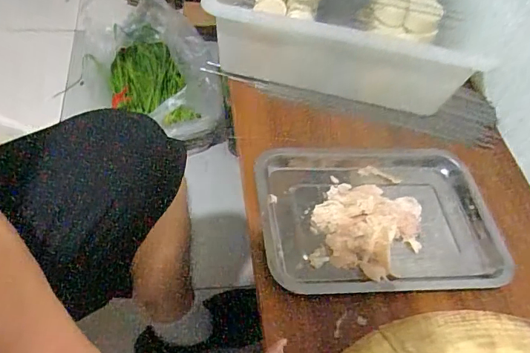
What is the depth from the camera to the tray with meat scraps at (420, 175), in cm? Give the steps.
Edges: (263, 237), (504, 238)
Actual size parallel to the image plane ~ 32.1 cm
Size in the image = sqrt((504 - 263)**2 + (238 - 237)**2) = 241 px
Focal length ~ 430 px
Distance from the camera = focal length * actual size / size in the image = 430 * 32.1 / 241 = 57.3 cm
